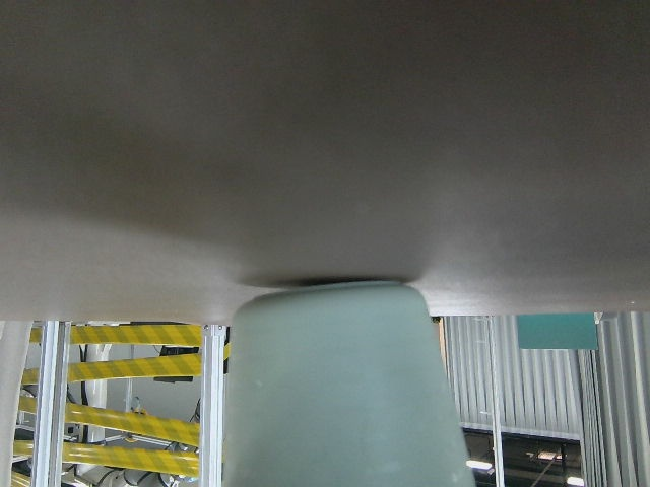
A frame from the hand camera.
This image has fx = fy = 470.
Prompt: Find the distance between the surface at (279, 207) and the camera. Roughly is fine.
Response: 6 cm

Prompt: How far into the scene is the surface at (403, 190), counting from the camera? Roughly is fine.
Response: 5 cm

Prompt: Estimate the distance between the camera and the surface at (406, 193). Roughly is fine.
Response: 6 cm

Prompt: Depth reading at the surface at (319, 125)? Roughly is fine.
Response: 4 cm

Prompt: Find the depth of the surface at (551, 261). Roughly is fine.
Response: 10 cm

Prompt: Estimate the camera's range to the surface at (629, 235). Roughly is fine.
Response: 8 cm

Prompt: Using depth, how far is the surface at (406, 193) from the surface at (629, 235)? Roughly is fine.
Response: 5 cm

